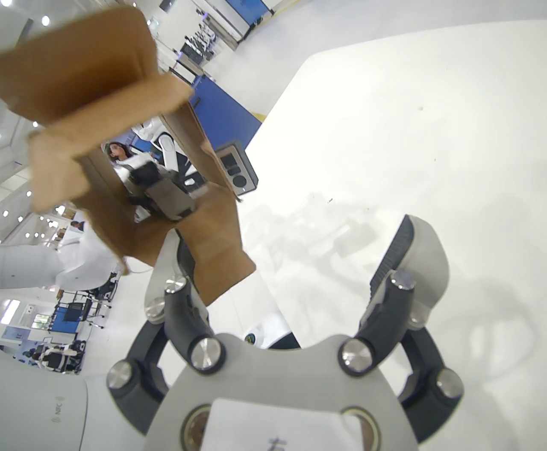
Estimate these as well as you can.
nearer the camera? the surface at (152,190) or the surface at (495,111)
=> the surface at (152,190)
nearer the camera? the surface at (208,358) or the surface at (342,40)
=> the surface at (208,358)
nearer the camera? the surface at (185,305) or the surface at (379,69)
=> the surface at (185,305)
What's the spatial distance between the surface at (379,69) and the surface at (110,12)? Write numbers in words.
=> fifty centimetres
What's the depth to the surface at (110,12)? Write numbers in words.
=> eight centimetres
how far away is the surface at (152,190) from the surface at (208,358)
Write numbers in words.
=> thirteen centimetres
